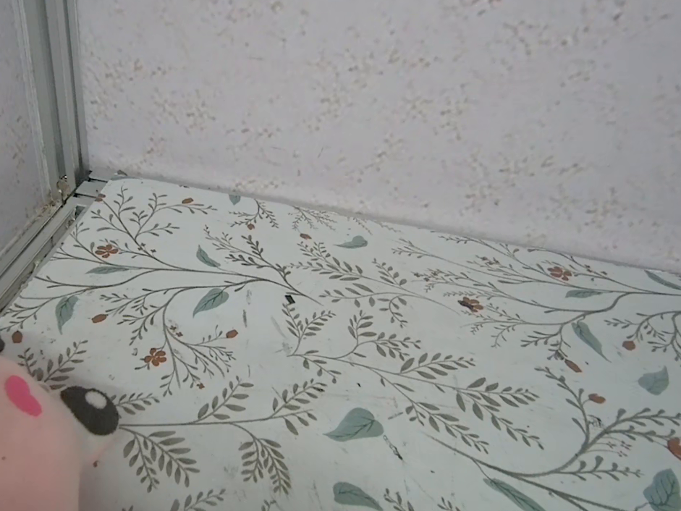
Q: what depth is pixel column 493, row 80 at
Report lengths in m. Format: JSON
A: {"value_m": 0.431}
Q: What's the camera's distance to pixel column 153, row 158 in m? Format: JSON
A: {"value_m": 0.452}
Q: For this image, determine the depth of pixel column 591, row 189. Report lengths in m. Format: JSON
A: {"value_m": 0.479}
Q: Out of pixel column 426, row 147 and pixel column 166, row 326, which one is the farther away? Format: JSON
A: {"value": "pixel column 426, row 147"}
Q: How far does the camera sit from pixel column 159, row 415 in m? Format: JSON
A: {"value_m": 0.236}
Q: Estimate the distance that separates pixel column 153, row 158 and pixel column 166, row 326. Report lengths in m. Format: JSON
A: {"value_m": 0.223}
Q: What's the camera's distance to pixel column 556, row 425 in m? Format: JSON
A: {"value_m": 0.306}
